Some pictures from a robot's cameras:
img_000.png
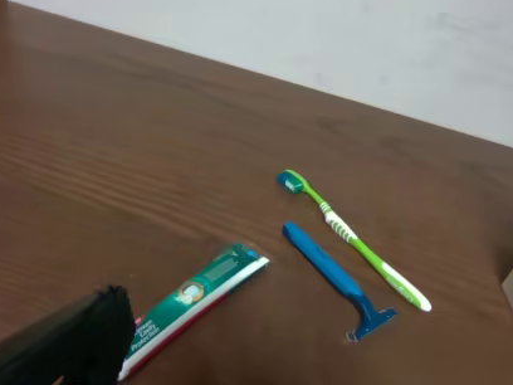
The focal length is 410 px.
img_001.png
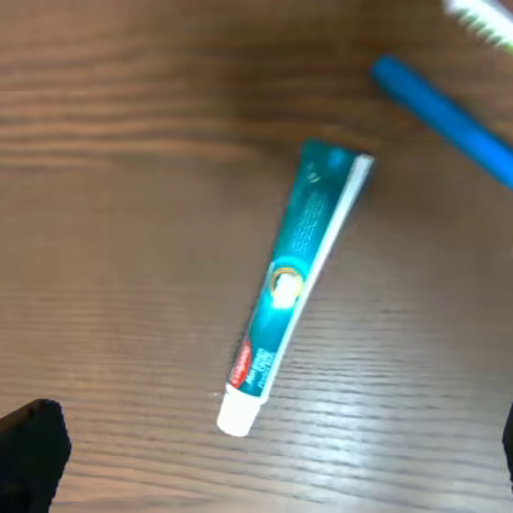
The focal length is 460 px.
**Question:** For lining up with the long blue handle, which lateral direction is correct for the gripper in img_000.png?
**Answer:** Right.

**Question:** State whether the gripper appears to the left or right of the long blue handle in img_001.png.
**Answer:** Left.

